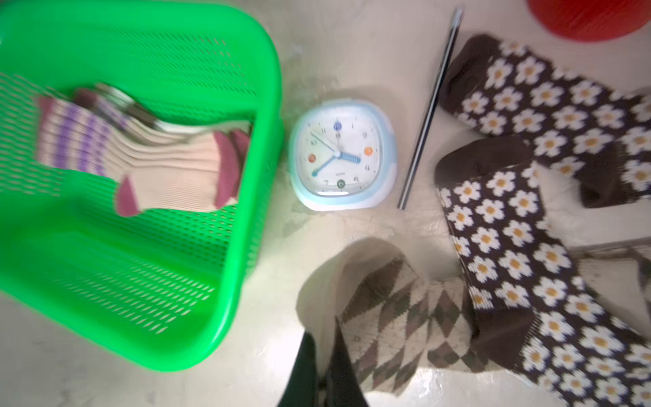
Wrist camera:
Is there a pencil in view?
Yes

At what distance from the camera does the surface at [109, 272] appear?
25.6 cm

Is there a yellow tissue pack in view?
No

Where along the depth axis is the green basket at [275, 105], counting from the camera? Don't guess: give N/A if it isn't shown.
16.8 cm

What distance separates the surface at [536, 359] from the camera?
18.7 cm

